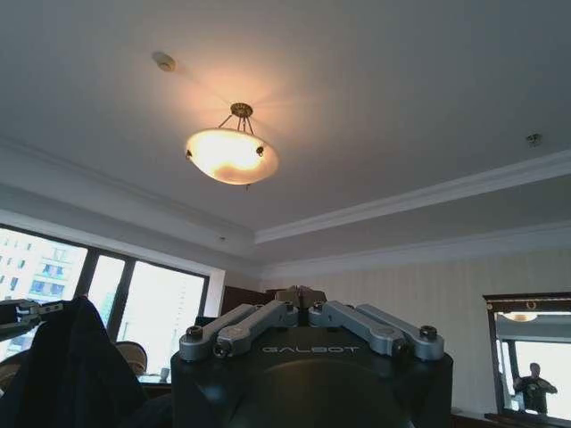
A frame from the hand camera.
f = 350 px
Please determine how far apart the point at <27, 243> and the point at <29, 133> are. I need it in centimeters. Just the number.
199
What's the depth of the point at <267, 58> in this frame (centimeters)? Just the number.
179
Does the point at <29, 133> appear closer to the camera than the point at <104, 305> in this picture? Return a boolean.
True
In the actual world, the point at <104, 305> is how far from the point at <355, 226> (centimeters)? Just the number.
344
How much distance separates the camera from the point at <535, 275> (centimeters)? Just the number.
294
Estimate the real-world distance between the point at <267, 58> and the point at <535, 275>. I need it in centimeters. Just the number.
284
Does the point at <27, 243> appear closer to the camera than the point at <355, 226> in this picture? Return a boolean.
False
